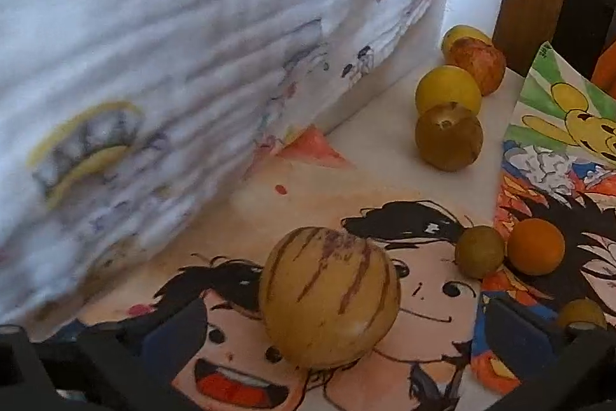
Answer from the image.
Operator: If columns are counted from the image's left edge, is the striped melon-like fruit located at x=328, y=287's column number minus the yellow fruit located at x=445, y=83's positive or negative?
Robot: negative
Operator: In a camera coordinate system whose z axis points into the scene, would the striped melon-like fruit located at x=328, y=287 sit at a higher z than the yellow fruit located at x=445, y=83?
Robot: no
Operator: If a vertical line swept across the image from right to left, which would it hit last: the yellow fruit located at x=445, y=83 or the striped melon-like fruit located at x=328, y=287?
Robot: the striped melon-like fruit
